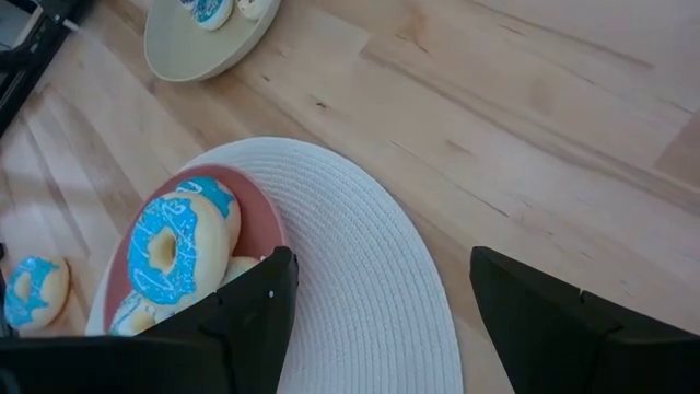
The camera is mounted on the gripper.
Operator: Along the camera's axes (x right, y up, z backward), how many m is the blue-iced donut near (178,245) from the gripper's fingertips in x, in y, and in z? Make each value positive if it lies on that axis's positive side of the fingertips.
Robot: [-0.124, -0.011, -0.125]
